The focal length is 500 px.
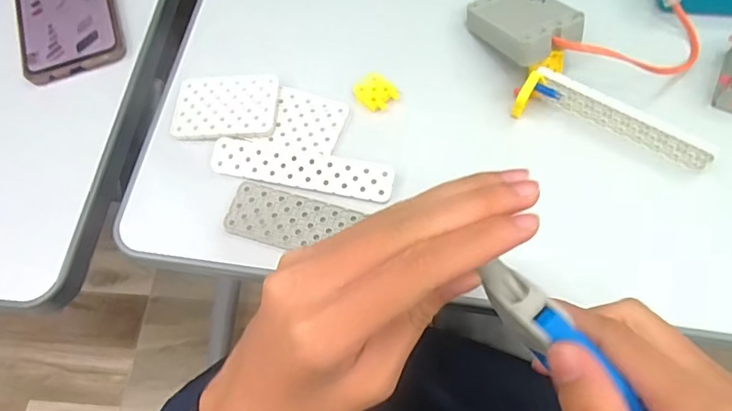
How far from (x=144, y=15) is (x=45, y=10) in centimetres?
7.7

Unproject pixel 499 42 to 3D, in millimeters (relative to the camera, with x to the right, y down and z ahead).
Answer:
(94, -115, 351)

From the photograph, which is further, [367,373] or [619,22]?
[619,22]

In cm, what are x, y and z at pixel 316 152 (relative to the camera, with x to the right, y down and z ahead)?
(-3.4, -3.7, 34.6)

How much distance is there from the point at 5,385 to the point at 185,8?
847mm

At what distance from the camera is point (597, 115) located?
1.124 feet

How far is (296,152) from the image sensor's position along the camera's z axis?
34.6 centimetres

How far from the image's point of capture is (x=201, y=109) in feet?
1.182

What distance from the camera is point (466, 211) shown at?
7.09 inches

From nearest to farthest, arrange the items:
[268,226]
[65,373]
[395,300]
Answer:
[395,300] → [268,226] → [65,373]

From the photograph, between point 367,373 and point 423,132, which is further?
point 423,132

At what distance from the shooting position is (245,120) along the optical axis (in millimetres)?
350

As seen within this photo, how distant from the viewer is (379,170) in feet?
1.103

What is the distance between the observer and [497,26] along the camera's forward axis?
348mm

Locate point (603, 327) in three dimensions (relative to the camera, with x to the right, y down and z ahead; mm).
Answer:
(96, 49, 201)

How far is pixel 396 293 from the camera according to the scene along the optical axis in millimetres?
166

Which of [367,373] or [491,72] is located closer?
[367,373]

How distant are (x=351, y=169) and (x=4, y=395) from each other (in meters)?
0.915

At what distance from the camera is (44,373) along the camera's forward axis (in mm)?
917

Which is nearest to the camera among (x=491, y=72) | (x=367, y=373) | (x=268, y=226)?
(x=367, y=373)

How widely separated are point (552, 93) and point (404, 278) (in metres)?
0.232

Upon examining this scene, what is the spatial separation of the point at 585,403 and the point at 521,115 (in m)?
0.224

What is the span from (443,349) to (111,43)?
341mm
